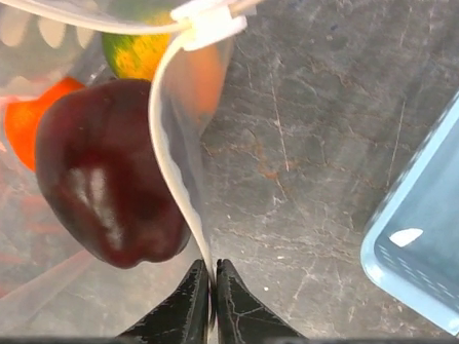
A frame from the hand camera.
**Question:** Would tapping the light blue basket at [455, 240] from the left move it closer to the middle of the image?
**Answer:** No.

**Question:** Scanning sideways across the image, starting from which edge, right or left, would the dark red apple turn up later?
**Answer:** Right.

**Question:** If the light blue basket at [455, 240] were shoved to the right across the picture, would it head toward the edge or the middle?
**Answer:** The edge.

